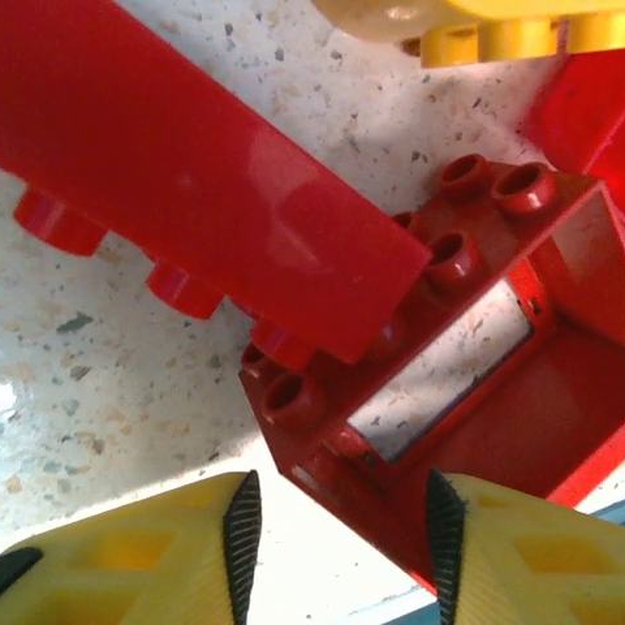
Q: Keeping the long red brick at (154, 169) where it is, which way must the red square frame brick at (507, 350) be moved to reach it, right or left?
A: Left
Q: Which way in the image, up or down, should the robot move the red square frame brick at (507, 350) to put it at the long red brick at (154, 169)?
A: Up
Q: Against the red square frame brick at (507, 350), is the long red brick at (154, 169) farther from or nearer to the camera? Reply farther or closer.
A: Closer
